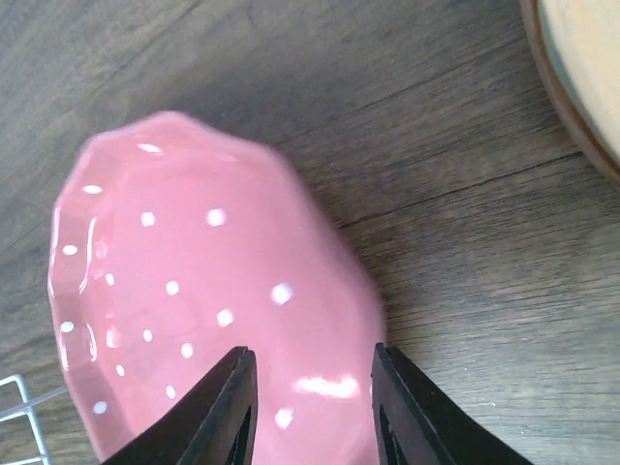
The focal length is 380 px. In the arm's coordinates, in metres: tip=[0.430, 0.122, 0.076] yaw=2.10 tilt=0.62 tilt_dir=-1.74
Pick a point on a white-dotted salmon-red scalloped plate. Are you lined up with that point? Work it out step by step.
White-dotted salmon-red scalloped plate: at (195, 251)
Where the gripper would land if lowered vertically: (381, 318)
Error right in the image ≈ -0.085 m
Error up in the image ≈ 0.022 m
Image right, in the arm's axes = (cos(yaw), sin(yaw)) = (cos(2.10), sin(2.10)) = (-0.505, 0.863)
Image up, in the arm's axes = (-sin(yaw), cos(yaw)) = (-0.863, -0.505)
Move = error right * image right + error up * image up = -0.085 * (-0.505, 0.863) + 0.022 * (-0.863, -0.505) = (0.024, -0.084) m
New position = tip + move = (0.430, 0.122) + (0.024, -0.084) = (0.454, 0.038) m
Distance to move = sqrt(0.024^2 + (-0.084)^2) = 0.087 m
Lined up (within 0.02 m)? 0.087 >= 0.02, so no
